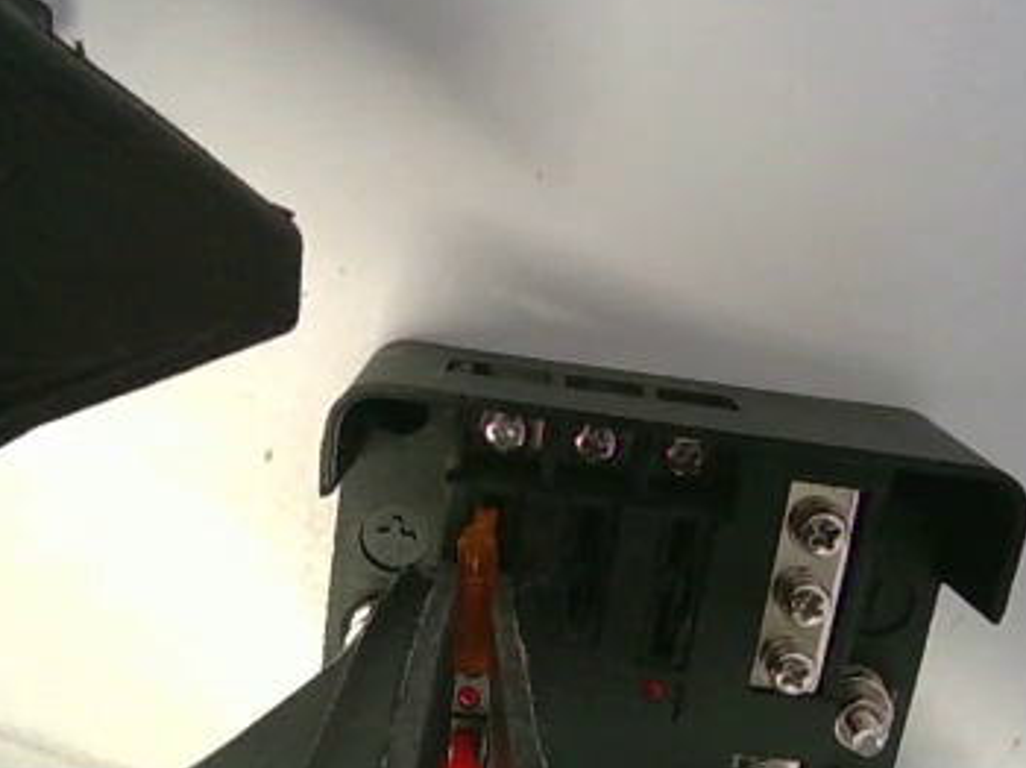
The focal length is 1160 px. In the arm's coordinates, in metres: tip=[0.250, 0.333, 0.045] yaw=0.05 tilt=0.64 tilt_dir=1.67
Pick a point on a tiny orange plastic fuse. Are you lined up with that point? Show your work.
Tiny orange plastic fuse: at (479, 534)
Where the gripper would land if lowered vertically: (448, 591)
Gap right in the picture ≈ 0.004 m
Gap up in the picture ≈ 0.008 m
Picture right, in the arm's axes = (cos(yaw), sin(yaw)) = (cos(0.05), sin(0.05)) = (0.999, 0.050)
Picture up, in the arm's axes = (-sin(yaw), cos(yaw)) = (-0.050, 0.999)
Move = gap right · picture right + gap up · picture up = 0.004 · (0.999, 0.050) + 0.008 · (-0.050, 0.999) = (0.004, 0.008) m
New position = tip + move = (0.250, 0.333) + (0.004, 0.008) = (0.254, 0.341) m
Length of the move = √(0.004² + 0.008²) = 0.009 m
Lined up (within 0.02 m)? 0.009 < 0.02, so yes
